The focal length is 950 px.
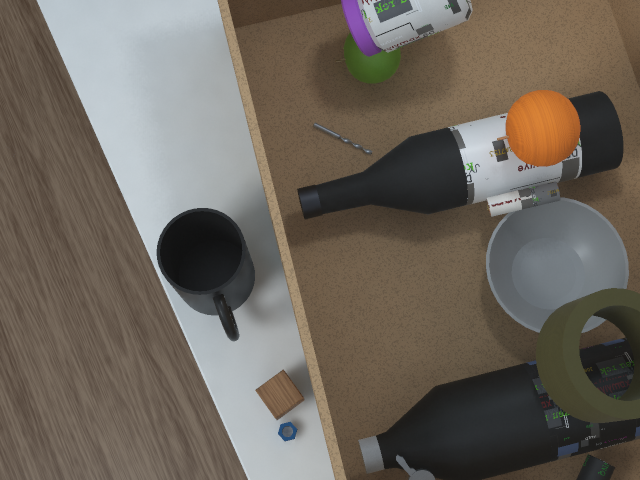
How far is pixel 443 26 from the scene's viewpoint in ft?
2.80

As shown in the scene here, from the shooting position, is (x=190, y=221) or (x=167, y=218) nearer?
(x=190, y=221)

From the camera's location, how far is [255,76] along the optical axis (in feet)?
3.18

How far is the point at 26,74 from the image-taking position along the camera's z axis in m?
1.85

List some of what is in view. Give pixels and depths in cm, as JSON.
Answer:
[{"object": "bottle", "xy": [503, 421], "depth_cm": 80.0}, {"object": "bowl", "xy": [553, 260], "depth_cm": 91.8}]

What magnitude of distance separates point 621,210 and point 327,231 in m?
0.29

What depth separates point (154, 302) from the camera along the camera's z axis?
1747 mm

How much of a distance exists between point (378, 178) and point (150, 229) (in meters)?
0.23

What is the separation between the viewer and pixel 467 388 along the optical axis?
0.82 m

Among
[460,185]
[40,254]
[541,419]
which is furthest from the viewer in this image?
[40,254]

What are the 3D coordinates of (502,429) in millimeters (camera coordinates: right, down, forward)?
(153, 159, 799)

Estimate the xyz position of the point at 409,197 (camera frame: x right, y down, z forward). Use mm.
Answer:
(82, -39, 879)

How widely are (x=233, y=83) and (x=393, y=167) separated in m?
0.20

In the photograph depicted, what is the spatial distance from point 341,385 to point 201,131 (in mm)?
290

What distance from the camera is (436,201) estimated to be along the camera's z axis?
2.882ft

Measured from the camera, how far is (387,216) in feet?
3.06

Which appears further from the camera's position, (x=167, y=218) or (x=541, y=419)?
(x=167, y=218)

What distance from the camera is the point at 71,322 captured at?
1.74 meters
